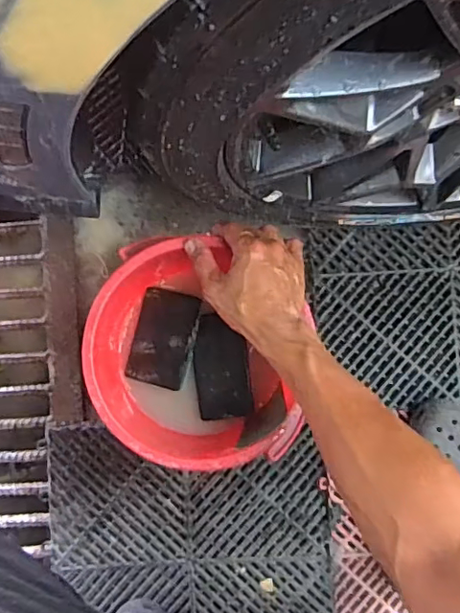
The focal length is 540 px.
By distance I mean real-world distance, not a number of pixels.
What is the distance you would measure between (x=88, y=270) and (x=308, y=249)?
0.329m

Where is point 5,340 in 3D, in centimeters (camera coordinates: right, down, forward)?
(-38.9, 5.9, 91.3)

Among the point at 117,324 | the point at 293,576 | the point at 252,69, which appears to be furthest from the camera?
the point at 293,576

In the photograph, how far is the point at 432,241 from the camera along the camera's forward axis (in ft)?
2.726

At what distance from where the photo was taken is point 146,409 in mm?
674

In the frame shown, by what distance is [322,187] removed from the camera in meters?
0.652

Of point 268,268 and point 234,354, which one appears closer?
point 268,268

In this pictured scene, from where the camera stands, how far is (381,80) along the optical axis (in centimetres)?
42.0

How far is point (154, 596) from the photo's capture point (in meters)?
0.773

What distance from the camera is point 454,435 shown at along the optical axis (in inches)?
29.64

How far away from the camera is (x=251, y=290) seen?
52.7cm

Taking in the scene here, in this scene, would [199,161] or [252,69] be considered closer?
[252,69]

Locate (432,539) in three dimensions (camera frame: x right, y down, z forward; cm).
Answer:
(13.6, 15.7, 37.1)

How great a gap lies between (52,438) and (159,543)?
22.2 centimetres

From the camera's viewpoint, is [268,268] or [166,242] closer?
[268,268]

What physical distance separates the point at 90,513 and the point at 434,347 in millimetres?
560

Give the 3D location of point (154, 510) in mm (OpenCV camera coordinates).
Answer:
(-111, 301, 784)

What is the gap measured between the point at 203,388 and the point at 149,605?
0.349m

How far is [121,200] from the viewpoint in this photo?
0.819 metres

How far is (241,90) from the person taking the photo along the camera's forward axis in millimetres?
364

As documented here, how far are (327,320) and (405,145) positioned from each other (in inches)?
11.96

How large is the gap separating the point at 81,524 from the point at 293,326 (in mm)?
489

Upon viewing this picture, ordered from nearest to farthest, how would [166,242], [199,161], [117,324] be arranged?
[199,161] < [166,242] < [117,324]
